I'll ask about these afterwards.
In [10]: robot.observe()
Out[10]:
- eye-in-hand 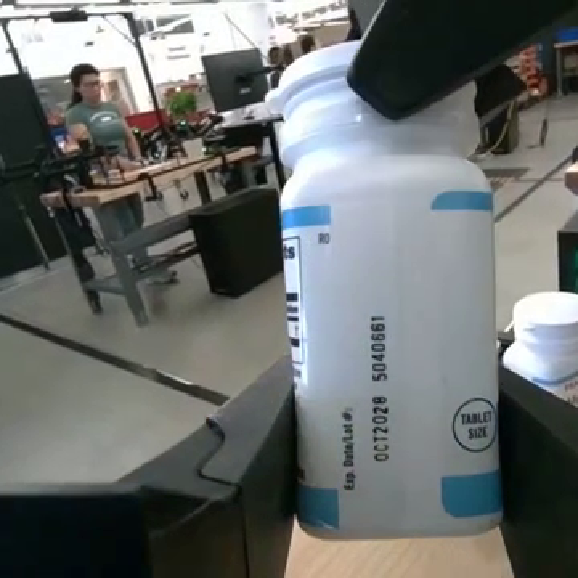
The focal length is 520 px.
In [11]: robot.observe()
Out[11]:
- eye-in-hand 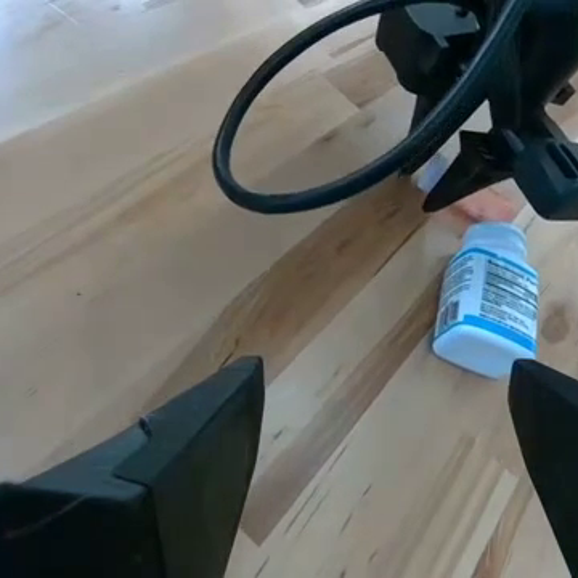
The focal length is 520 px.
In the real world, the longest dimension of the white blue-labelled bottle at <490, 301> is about 9 centimeters.
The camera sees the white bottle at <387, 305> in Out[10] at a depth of 8 centimeters.
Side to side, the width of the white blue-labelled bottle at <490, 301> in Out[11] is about 5 centimeters.
